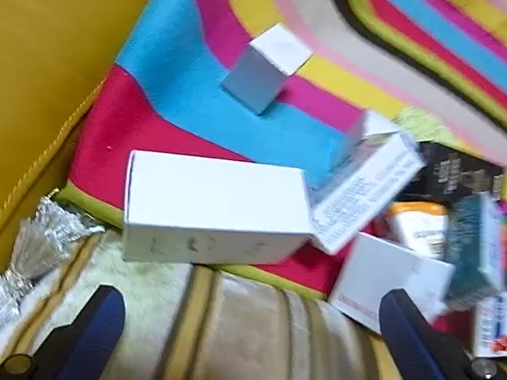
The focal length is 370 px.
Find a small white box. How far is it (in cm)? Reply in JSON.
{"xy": [189, 208], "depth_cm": 14.7}
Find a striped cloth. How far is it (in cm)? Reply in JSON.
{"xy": [405, 17], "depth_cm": 45.0}
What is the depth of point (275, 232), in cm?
15.7
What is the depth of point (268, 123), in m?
0.24
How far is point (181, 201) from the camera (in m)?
0.15
